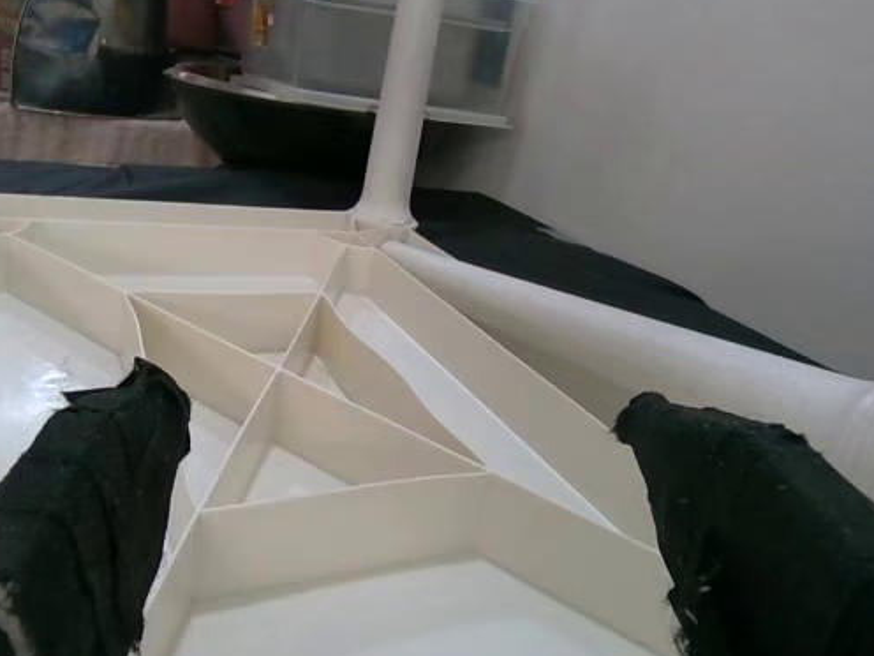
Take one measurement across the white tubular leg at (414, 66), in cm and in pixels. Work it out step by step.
Real size ~ 3.4 cm
Edge pixels: (386, 62), (431, 69)
Size in pixels = sqrt((431 - 386)**2 + (69 - 62)**2) = 46 px
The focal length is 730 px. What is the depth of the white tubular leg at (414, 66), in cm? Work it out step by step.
Distance = focal length * real size / size in pixels = 730 * 3.4 / 46 = 54.0 cm
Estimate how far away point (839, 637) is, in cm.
6.3
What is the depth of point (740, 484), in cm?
7.8
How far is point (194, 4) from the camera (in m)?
1.105
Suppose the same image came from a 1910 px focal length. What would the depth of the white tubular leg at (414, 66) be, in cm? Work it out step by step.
Distance = focal length * real size / size in pixels = 1910 * 3.4 / 46 = 141.2 cm
